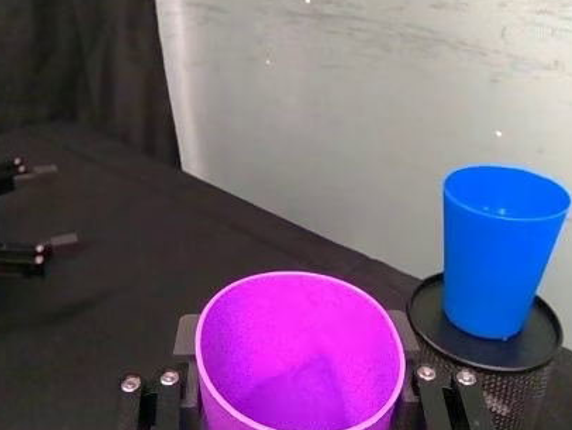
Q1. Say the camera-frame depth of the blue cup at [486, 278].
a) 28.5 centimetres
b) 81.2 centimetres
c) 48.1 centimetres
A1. a)

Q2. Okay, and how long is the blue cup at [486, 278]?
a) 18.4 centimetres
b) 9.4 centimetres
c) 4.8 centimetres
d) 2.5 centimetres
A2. b)

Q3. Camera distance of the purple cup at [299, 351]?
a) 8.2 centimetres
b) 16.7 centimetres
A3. b)

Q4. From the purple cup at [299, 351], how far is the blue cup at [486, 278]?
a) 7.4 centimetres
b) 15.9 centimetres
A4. b)

